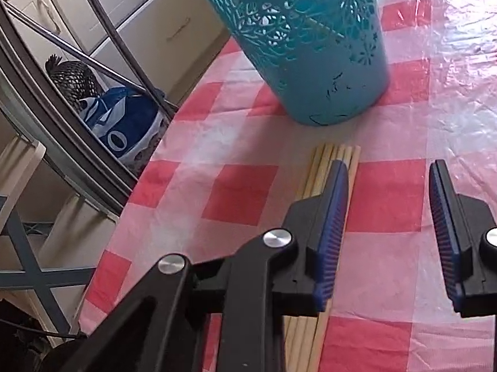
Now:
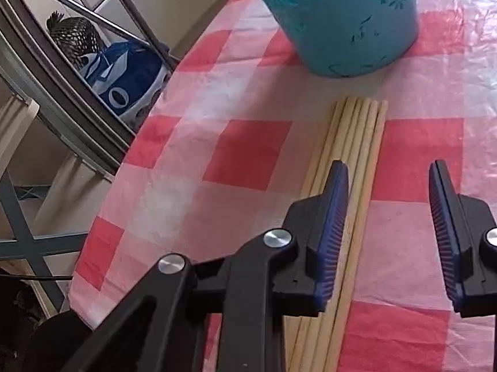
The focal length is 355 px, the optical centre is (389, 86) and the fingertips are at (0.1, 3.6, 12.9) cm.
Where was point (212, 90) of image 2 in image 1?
[208, 138]
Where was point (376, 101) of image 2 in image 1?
[350, 147]
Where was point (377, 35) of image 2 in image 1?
[349, 89]
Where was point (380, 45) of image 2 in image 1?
[352, 97]
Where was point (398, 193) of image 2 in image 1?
[369, 225]
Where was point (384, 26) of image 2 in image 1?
[354, 80]
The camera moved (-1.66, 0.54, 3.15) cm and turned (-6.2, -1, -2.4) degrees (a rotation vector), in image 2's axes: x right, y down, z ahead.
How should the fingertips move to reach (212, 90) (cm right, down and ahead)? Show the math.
In image 1: (208, 138)
Lens distortion: too large to triangulate
Depth by eye ≈ 27.9 cm
Right of the camera ≈ -15.2 cm
Down from the camera ≈ 0.4 cm
From the fingertips = (right, down, depth) − fingertips = (-15.2, 0.4, 27.9) − (0.1, 3.6, 12.9) = (-15.3, -3.2, 15.0) cm
Between the fingers? no
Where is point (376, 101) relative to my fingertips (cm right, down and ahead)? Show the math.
In image 1: (350, 147)
Lens distortion: small
With the camera's turn undone = (350, 147) rotated by (6.2, 1, 2.4) degrees = (355, 106)
Shift in x = 355 − 376 = -21 px
Pixels from centre = 355 − 389 = -34 px
Depth = (focal length × move right − pixels from centre × move ahead) ÷ shift = (355 × (-1.66) − (-34) × 3.15) ÷ (-21) = (-589.3 − (-107.1)) ÷ (-21) = -482.2 ÷ (-21) = 23.0 cm
Right of the camera = (x − centre x) × depth ÷ focal length = (376 − 389) × 23.0 ÷ 355 = -0.8 cm
Down from the camera = (y − centre y) × depth ÷ focal length = (101 − 86) × 23.0 ÷ 355 = 1.0 cm
From the fingertips = (right, down, depth) − fingertips = (-0.8, 1.0, 23.0) − (0.1, 3.6, 12.9) = (-0.9, -2.6, 10.1) cm
Between the fingers? no
